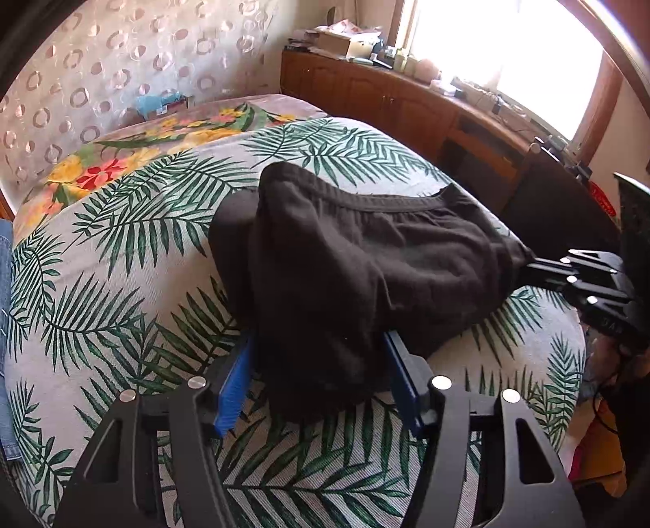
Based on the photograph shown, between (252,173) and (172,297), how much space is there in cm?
13.6

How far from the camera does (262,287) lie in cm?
10.4

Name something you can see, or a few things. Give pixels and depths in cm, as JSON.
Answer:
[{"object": "wooden sideboard", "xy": [386, 102], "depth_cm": 108.1}, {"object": "palm-leaf bedspread", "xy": [122, 260], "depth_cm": 13.9}, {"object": "black pants", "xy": [366, 260], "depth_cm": 10.7}]

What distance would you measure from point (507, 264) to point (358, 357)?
12.2 centimetres

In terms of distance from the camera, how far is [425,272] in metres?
0.120

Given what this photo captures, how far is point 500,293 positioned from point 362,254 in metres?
0.108

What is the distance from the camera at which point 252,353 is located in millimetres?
100

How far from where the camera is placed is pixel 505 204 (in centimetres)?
59.2

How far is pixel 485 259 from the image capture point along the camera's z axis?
0.132 meters

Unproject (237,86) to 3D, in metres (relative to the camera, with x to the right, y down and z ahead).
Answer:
(-0.590, -1.350, 1.376)

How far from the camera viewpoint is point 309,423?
0.344 ft

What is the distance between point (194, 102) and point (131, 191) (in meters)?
1.704

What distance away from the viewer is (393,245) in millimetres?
132

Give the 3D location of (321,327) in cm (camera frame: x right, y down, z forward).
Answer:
(0.1, 2.1, 9.8)

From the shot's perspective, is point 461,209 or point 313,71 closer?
point 461,209

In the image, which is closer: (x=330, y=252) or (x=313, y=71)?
(x=330, y=252)

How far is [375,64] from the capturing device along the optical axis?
43.94 inches

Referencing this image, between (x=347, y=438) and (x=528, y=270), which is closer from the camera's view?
(x=347, y=438)
